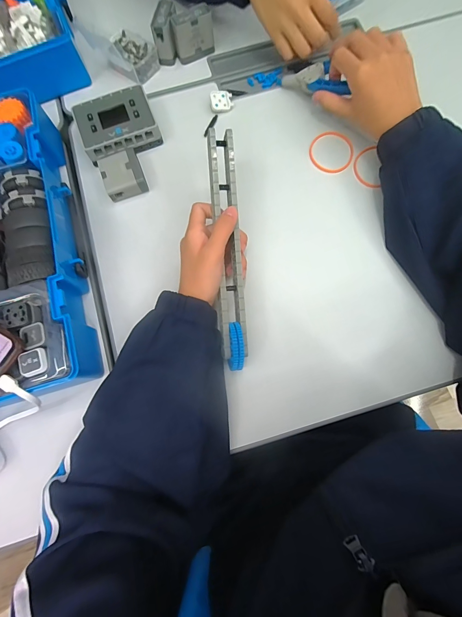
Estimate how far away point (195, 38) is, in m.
0.418
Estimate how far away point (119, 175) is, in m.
0.386
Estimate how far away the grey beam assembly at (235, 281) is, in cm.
33.6
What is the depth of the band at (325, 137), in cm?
40.7
